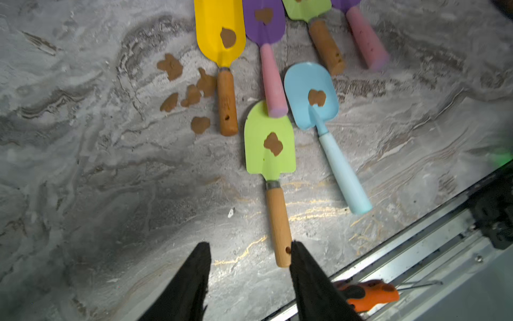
Along the tool's up/down axis, how far is the yellow trowel at (x=219, y=27) from the gripper's pointing line (centimetres)? Answer: 12.1 cm up
Operator question: is the yellow trowel at (x=219, y=27) to the gripper's left in this view? (yes/no) Answer: Yes
how far till the fingertips are even with the yellow trowel at (x=219, y=27)
Answer in centimetres. Answer: 24.0 cm
